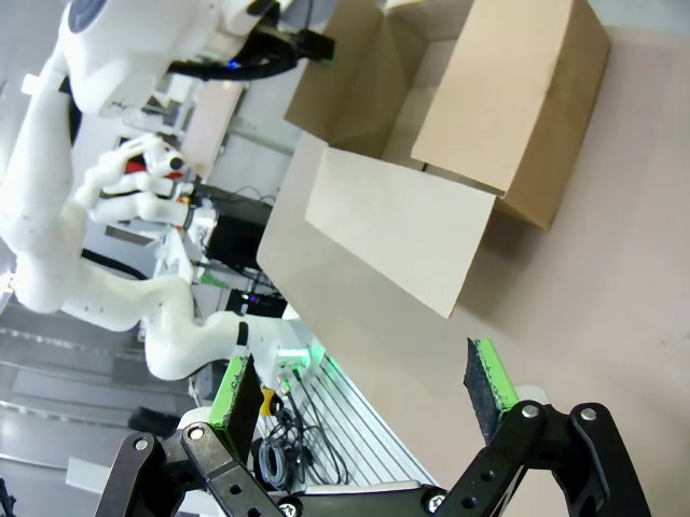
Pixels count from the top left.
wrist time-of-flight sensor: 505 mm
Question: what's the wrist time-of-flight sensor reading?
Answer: the wrist time-of-flight sensor reads 505 mm.

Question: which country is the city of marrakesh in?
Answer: marrakesh is in morocco.

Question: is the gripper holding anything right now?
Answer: no, it's empty

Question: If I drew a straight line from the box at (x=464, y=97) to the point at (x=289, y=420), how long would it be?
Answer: Around 83.1 cm.

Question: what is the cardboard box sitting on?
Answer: a beige tabletop

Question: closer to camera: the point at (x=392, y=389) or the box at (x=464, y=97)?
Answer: The box at (x=464, y=97).

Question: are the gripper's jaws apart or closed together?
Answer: apart

